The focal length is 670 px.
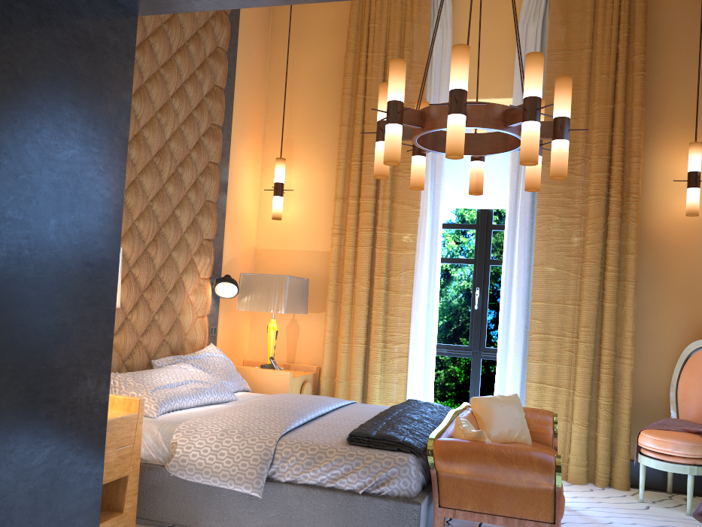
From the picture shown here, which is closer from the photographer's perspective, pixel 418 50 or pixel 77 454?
pixel 77 454

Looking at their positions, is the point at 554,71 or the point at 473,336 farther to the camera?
the point at 473,336

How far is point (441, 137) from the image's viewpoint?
3.92 metres

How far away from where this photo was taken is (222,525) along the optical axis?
3.26 m

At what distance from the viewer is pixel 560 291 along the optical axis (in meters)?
5.13

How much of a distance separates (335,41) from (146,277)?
2.93 m

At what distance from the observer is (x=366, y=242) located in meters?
5.52

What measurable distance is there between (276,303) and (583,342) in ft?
7.69

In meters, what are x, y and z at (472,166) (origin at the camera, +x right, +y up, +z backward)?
(0.74, 0.59, -4.09)

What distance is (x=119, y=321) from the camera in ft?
13.2

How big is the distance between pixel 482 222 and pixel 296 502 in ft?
10.7

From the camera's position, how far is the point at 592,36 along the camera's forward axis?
5202 millimetres

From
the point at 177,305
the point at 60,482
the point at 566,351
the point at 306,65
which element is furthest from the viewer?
the point at 306,65

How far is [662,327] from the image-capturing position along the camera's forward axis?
198 inches

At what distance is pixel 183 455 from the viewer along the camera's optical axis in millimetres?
3271

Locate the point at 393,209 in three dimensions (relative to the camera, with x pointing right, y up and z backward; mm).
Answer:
(350, 445, -5557)

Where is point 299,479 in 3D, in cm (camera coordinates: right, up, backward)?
(-25, -104, -318)

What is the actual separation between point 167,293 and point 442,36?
122 inches

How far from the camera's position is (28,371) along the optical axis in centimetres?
179

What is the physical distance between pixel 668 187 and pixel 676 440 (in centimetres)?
193

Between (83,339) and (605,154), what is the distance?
421 centimetres

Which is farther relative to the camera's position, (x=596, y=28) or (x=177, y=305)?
(x=596, y=28)

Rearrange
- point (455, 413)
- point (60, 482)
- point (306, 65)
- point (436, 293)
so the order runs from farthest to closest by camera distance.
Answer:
1. point (306, 65)
2. point (436, 293)
3. point (455, 413)
4. point (60, 482)
